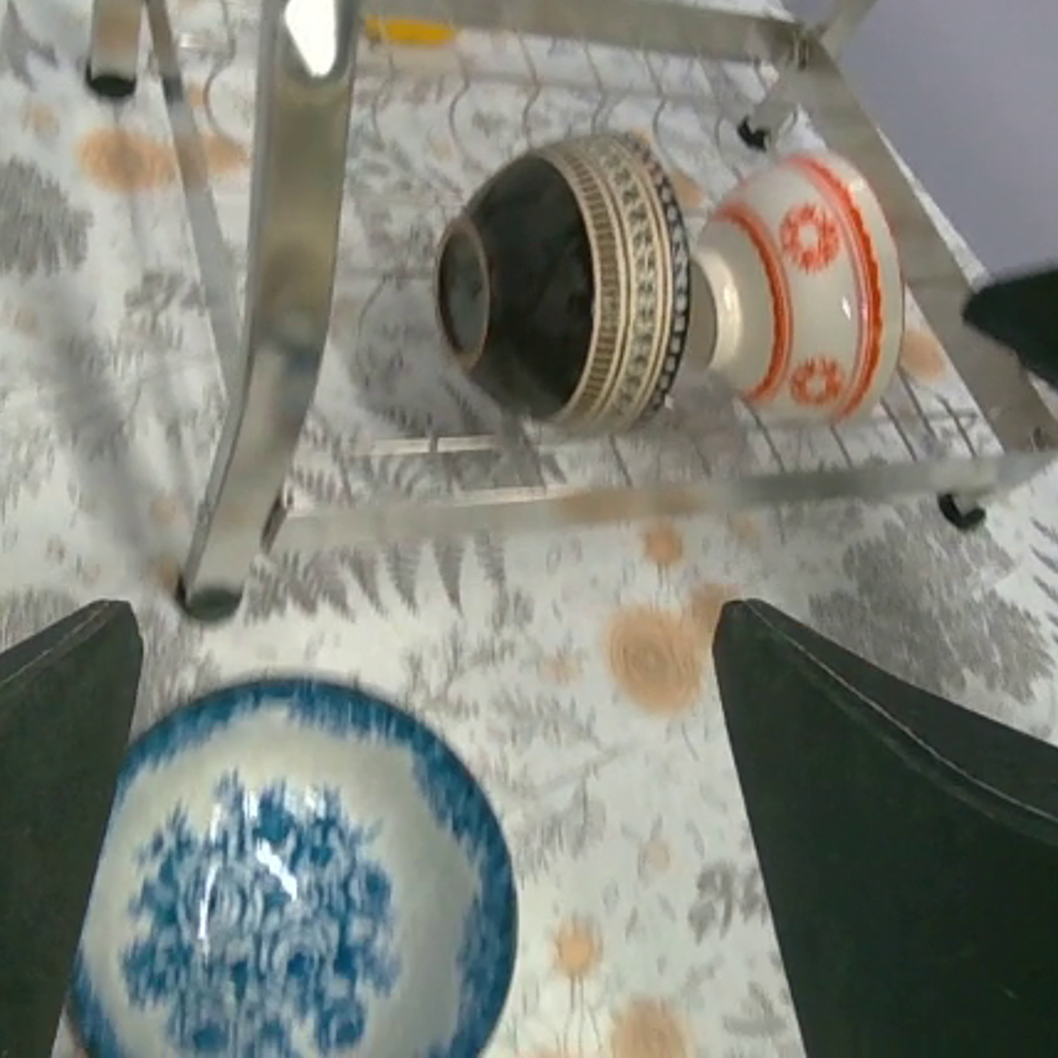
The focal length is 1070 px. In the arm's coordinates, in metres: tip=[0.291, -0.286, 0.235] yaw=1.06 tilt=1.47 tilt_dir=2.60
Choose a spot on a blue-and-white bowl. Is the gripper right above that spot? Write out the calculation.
Blue-and-white bowl: at (302, 908)
Spot straight below the gripper: (207, 902)
Gap right in the picture ≈ 0.028 m
Gap up in the picture ≈ 0.001 m
Picture right, in the arm's axes = (cos(yaw), sin(yaw)) = (cos(1.06), sin(1.06)) = (0.489, 0.872)
Picture up, in the arm's axes = (-sin(yaw), cos(yaw)) = (-0.872, 0.489)
Move = gap right * picture right + gap up * picture up = 0.028 * (0.489, 0.872) + 0.001 * (-0.872, 0.489) = (0.013, 0.025) m
New position = tip + move = (0.291, -0.286) + (0.013, 0.025) = (0.304, -0.261) m
Distance to move = sqrt(0.013^2 + 0.025^2) = 0.028 m
Lined up (within 0.02 m)? 0.028 >= 0.02, so no
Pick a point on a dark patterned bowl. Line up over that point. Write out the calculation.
Dark patterned bowl: at (564, 260)
Spot straight below the gripper: (207, 902)
Gap right in the picture ≈ 0.076 m
Gap up in the picture ≈ 0.187 m
Picture right, in the arm's axes = (cos(yaw), sin(yaw)) = (cos(1.06), sin(1.06)) = (0.489, 0.872)
Picture up, in the arm's axes = (-sin(yaw), cos(yaw)) = (-0.872, 0.489)
Move = gap right * picture right + gap up * picture up = 0.076 * (0.489, 0.872) + 0.187 * (-0.872, 0.489) = (-0.126, 0.158) m
New position = tip + move = (0.291, -0.286) + (-0.126, 0.158) = (0.165, -0.128) m
Distance to move = sqrt((-0.126)^2 + 0.158^2) = 0.202 m
Lined up before moving (within 0.02 m)? 0.202 >= 0.02, so no
